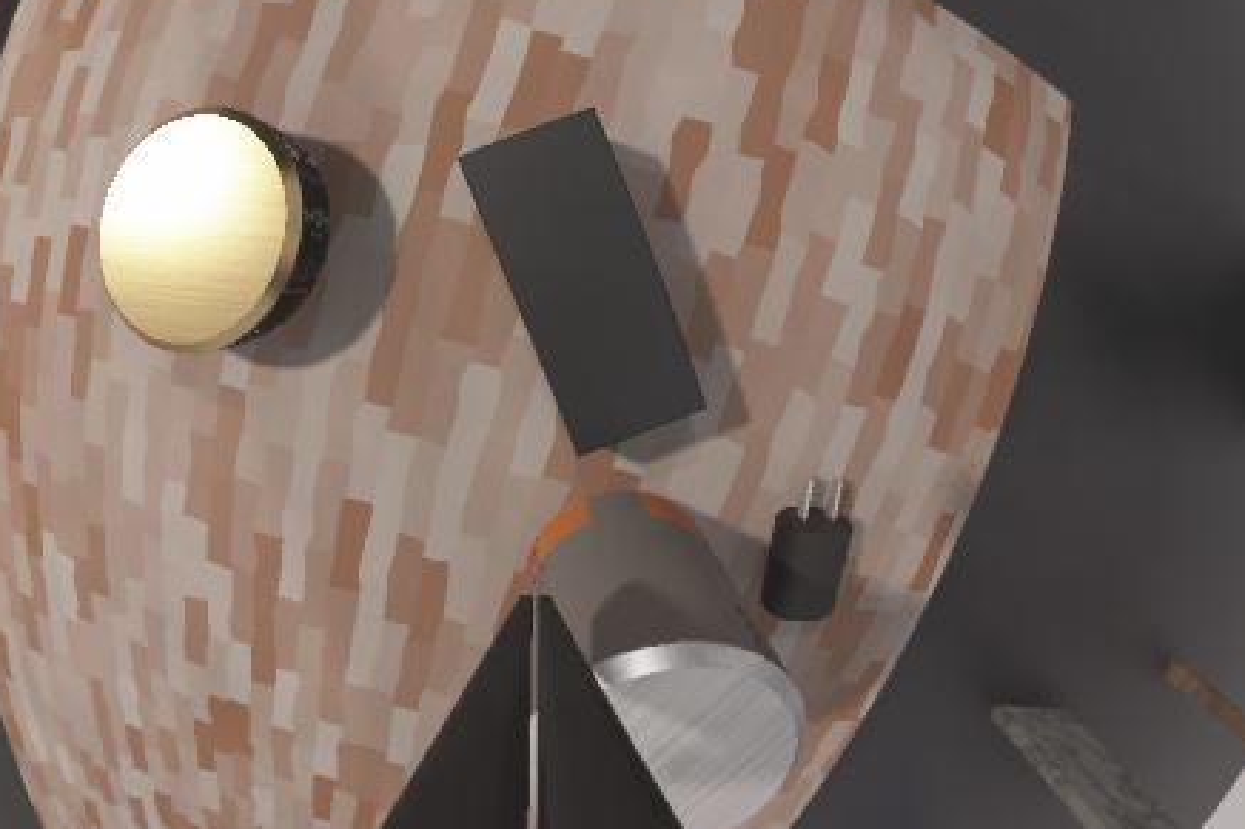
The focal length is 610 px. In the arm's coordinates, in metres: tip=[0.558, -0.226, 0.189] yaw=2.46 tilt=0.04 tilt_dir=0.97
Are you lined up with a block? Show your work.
Block: at (585, 280)
Going straight down, the gripper lands at: (536, 467)
Gap right in the picture ≈ 0.013 m
Gap up in the picture ≈ 0.068 m
Picture right, in the arm's axes = (cos(yaw), sin(yaw)) = (cos(2.46), sin(2.46)) = (-0.777, 0.630)
Picture up, in the arm's axes = (-sin(yaw), cos(yaw)) = (-0.630, -0.777)
Move = gap right · picture right + gap up · picture up = 0.013 · (-0.777, 0.630) + 0.068 · (-0.630, -0.777) = (-0.053, -0.045) m
New position = tip + move = (0.558, -0.226) + (-0.053, -0.045) = (0.505, -0.271) m
Distance to move = √((-0.053)² + (-0.045)²) = 0.070 m
Lined up (within 0.02 m)? 0.070 ≥ 0.02, so no
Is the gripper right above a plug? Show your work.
Plug: at (807, 556)
Going straight down, the gripper lands at: (536, 467)
Gap right in the picture ≈ 0.100 m
Gap up in the picture ≈ -0.025 m
Picture right, in the arm's axes = (cos(yaw), sin(yaw)) = (cos(2.46), sin(2.46)) = (-0.777, 0.630)
Picture up, in the arm's axes = (-sin(yaw), cos(yaw)) = (-0.630, -0.777)
Move = gap right · picture right + gap up · picture up = 0.100 · (-0.777, 0.630) + (-0.025) · (-0.630, -0.777) = (-0.062, 0.082) m
New position = tip + move = (0.558, -0.226) + (-0.062, 0.082) = (0.496, -0.144) m
Distance to move = √((-0.062)² + 0.082²) = 0.103 m
Lined up (within 0.02 m)? 0.103 ≥ 0.02, so no
